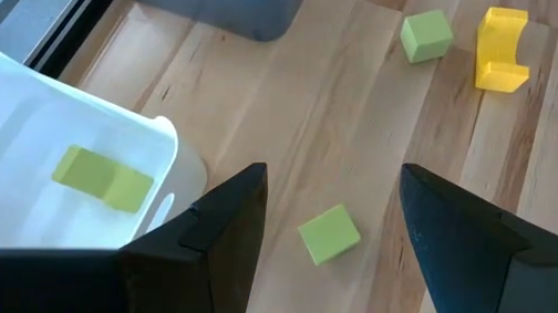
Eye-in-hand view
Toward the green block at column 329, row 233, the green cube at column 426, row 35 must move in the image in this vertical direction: down.
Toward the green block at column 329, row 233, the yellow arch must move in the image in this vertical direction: down.
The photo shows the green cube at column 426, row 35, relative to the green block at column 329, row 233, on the right.
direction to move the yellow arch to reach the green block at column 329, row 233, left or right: left
